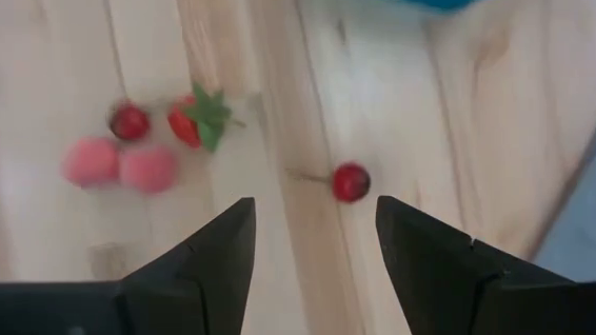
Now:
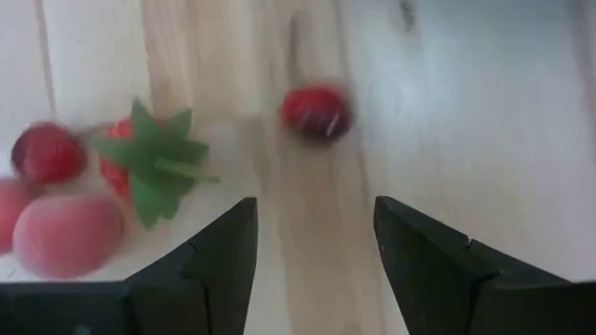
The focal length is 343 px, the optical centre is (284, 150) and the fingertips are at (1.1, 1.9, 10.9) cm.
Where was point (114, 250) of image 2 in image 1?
[176, 179]
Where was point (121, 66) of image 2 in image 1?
[169, 59]
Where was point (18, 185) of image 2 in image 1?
[115, 141]
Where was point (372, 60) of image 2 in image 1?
[324, 59]
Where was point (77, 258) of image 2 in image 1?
[160, 181]
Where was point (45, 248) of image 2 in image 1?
[142, 175]
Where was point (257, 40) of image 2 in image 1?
[255, 43]
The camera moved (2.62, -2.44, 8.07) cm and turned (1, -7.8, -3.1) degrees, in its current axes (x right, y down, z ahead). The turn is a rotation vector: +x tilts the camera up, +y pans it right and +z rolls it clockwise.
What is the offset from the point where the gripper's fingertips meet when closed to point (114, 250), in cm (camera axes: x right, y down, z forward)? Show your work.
Same point in image 1: (176, 179)
Lens distortion: small
Corrected for the turn = (176, 179) rotated by (-1, 7.8, 3.1) degrees = (224, 180)
Shift in x = 224 - 114 = 110 px
Pixels from centre = 224 - 284 = -60 px
Depth = (focal length · move right - pixels from centre · move ahead) / shift = (343 · 2.62 - (-60) · 8.07) / 110 = (898.66 - (-484.2)) / 110 = 1382.86 / 110 = 12.6 cm
Right of the camera = (x - centre x) · depth / focal length = (114 - 284) · 12.6 / 343 = -6.2 cm
Down from the camera = (y - centre y) · depth / focal length = (250 - 150) · 12.6 / 343 = 3.7 cm
Offset = (right, down, depth) - fingertips = (-6.2, 3.7, 12.6) - (1.1, 1.9, 10.9) = (-7.3, 1.8, 1.7) cm
Would closing now pinch that exact spot? no
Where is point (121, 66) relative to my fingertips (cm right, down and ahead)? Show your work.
Same point in image 1: (169, 59)
Lens distortion: small
Corrected for the turn = (169, 59) rotated by (-1, 7.8, 3.1) degrees = (224, 64)
Shift in x = 224 - 121 = 103 px
Pixels from centre = 224 - 284 = -60 px
Depth = (focal length · move right - pixels from centre · move ahead) / shift = (343 · 2.62 - (-60) · 8.07) / 103 = (898.66 - (-484.2)) / 103 = 1382.86 / 103 = 13.4 cm
Right of the camera = (x - centre x) · depth / focal length = (121 - 284) · 13.4 / 343 = -6.4 cm
Down from the camera = (y - centre y) · depth / focal length = (66 - 150) · 13.4 / 343 = -3.3 cm
Offset = (right, down, depth) - fingertips = (-6.4, -3.3, 13.4) - (1.1, 1.9, 10.9) = (-7.5, -5.2, 2.5) cm
Would closing now pinch that exact spot? no
